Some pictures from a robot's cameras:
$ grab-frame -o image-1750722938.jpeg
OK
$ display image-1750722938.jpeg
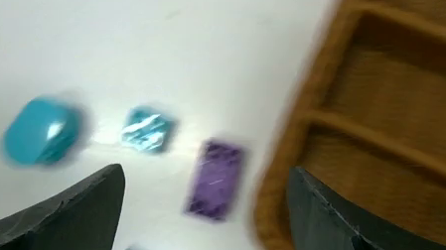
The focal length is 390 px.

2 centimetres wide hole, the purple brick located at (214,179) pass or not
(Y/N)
N
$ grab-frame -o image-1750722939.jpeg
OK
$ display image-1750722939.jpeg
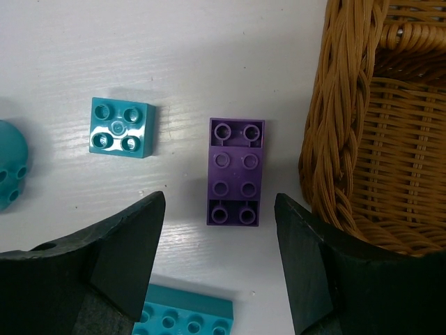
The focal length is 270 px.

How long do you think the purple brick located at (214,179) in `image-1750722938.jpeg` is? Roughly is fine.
around 6 centimetres
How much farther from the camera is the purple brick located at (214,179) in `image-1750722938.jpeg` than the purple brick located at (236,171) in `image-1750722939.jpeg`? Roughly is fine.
15 centimetres
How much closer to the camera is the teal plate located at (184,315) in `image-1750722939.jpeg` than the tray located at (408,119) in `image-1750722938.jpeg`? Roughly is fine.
14 centimetres
